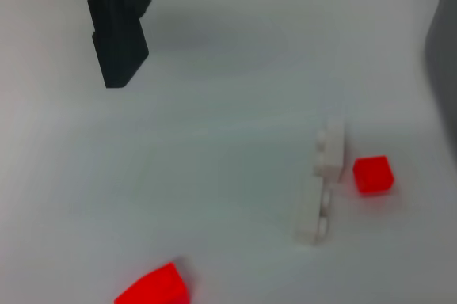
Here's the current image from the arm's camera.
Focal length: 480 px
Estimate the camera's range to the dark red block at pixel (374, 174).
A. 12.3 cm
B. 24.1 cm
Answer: B
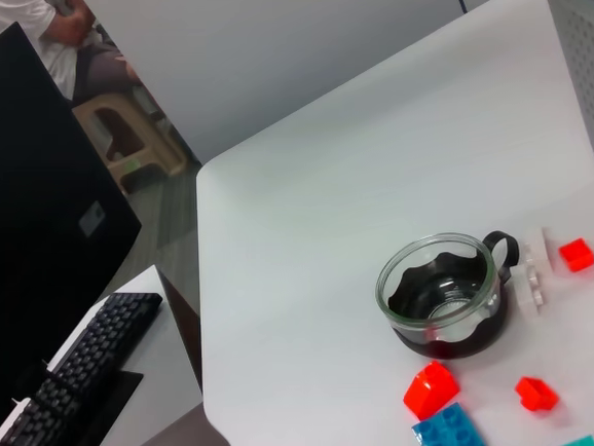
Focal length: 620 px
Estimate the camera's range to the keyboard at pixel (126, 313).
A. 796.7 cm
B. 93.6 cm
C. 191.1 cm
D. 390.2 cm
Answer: B
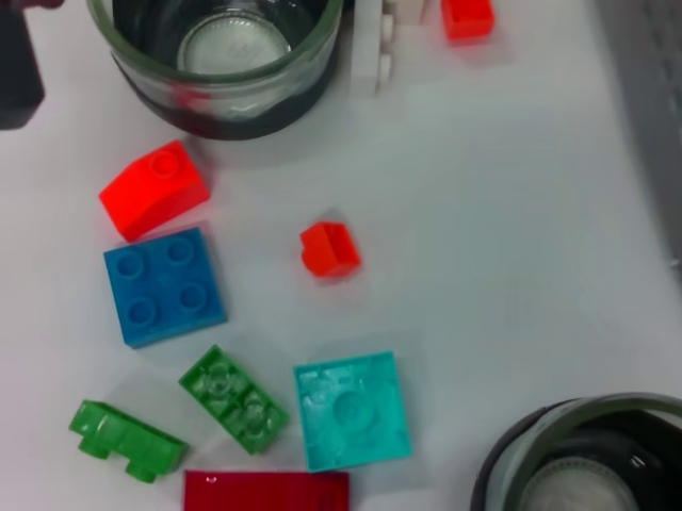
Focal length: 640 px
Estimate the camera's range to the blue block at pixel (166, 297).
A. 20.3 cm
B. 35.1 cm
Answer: A
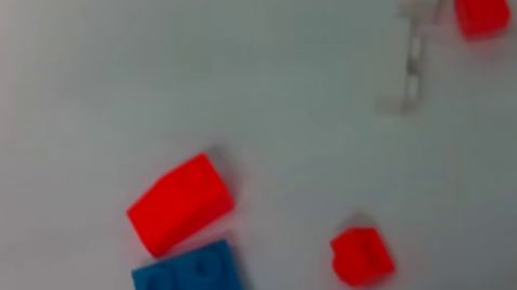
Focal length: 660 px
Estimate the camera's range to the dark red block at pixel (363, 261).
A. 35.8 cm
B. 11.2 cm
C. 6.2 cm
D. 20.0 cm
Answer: D
